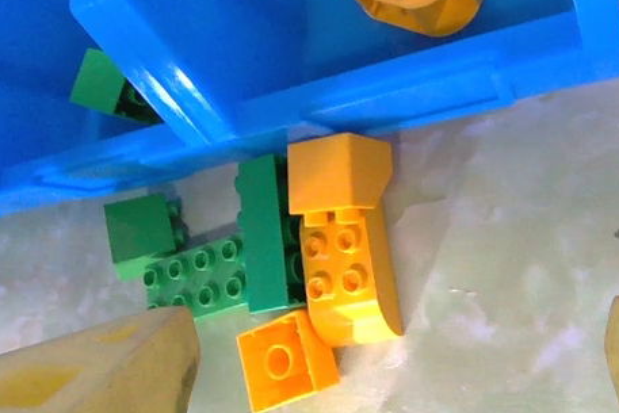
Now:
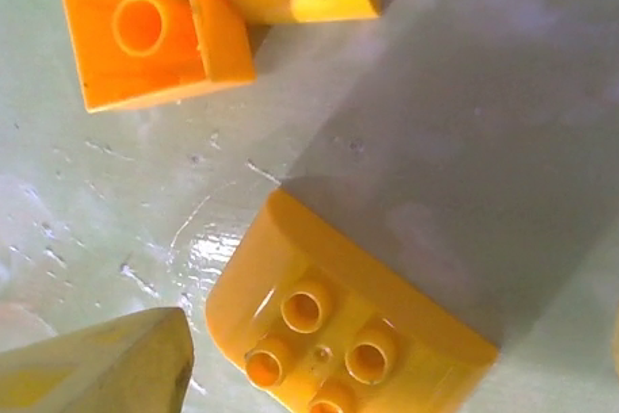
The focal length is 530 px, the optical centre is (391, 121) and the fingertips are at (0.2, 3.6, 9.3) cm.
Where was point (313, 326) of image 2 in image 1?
out of view
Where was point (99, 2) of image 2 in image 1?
[257, 351]
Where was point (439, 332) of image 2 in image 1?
out of view
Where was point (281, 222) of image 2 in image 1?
out of view
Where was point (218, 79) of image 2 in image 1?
[320, 388]
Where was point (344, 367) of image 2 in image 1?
out of view
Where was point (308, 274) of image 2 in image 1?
out of view
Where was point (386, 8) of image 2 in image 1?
[405, 331]
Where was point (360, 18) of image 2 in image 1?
[391, 339]
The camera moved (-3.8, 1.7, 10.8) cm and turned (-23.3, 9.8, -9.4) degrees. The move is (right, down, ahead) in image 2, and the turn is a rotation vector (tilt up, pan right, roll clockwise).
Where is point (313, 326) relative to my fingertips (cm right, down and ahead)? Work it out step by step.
In image 1: out of view, so can't triangulate
Estimated depth ~ 10.4 cm
Right of the camera = (x - centre x) * depth / focal length = (313 - 391) * 10.4 / 530 = -1.5 cm
Down from the camera = (y - centre y) * depth / focal length = (326 - 121) * 10.4 / 530 = 4.0 cm
Offset = (right, down, depth) - fingertips = (-1.5, 4.0, 10.4) - (0.2, 3.6, 9.3) = (-1.7, 0.4, 1.1) cm
Between the fingers? maybe
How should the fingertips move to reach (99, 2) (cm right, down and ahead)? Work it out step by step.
In image 1: (257, 351)
Lens distortion: too large to triangulate
Estimated depth ~ 11.2 cm
Right of the camera = (x - centre x) * depth / focal length = (99 - 391) * 11.2 / 530 = -6.2 cm
Down from the camera = (y - centre y) * depth / focal length = (2 - 121) * 11.2 / 530 = -2.5 cm
Offset = (right, down, depth) - fingertips = (-6.2, -2.5, 11.2) - (0.2, 3.6, 9.3) = (-6.4, -6.1, 1.9) cm
Between the fingers? no
